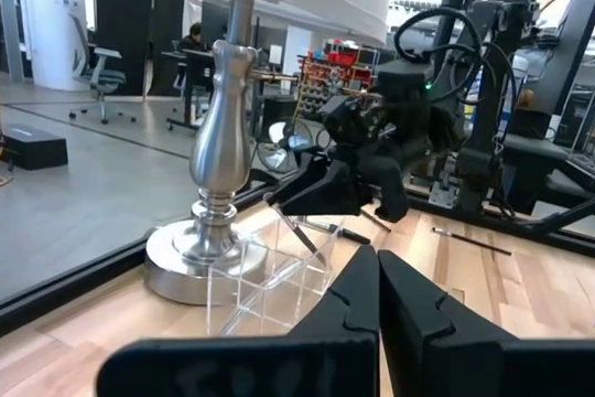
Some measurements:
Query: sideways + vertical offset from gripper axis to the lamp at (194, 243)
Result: Move 16 cm to the left and 10 cm down.
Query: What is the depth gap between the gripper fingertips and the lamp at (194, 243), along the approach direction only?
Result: Something like 22 cm.
